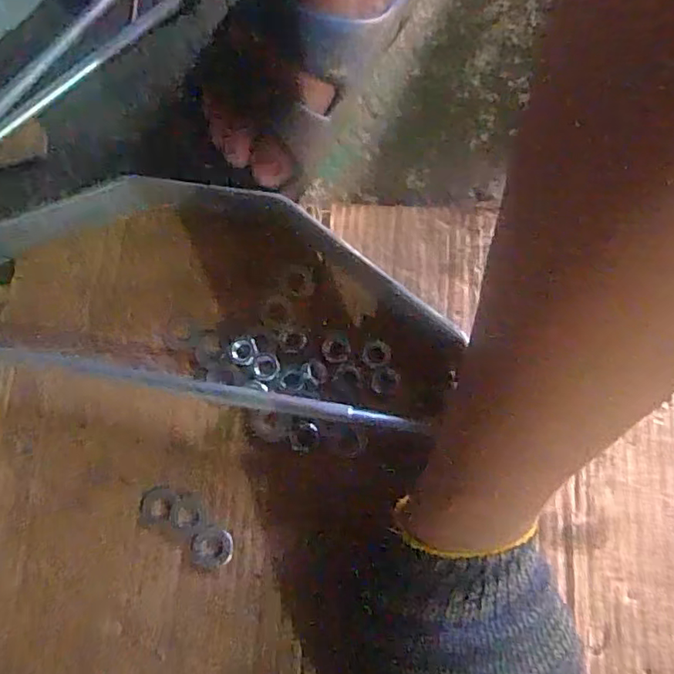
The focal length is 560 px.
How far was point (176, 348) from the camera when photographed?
38.6cm

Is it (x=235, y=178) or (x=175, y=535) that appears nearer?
(x=175, y=535)

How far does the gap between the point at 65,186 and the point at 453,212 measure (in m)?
0.300

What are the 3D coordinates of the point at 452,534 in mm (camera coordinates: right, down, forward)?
(54, 93, 261)

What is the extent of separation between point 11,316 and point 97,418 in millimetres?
100

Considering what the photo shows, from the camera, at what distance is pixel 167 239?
15.95 inches

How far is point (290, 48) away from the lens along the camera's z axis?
1.254 ft

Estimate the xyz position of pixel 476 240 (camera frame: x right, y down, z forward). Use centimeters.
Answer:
(10.0, -6.9, 39.8)

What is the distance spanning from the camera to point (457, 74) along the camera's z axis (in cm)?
44.2

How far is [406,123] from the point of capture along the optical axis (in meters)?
0.433

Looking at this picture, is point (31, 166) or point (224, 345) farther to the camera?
point (31, 166)

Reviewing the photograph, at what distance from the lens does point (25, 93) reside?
0.434 m

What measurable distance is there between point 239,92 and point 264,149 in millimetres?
47

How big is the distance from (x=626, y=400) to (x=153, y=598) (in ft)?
1.015

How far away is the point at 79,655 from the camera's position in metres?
0.346

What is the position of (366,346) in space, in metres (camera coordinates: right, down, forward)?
(0.020, 0.007, 0.377)

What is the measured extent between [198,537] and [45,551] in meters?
0.099

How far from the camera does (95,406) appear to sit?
1.240 ft

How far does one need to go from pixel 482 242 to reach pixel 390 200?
0.241ft

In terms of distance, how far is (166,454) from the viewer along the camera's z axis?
371mm

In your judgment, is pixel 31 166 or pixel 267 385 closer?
pixel 267 385
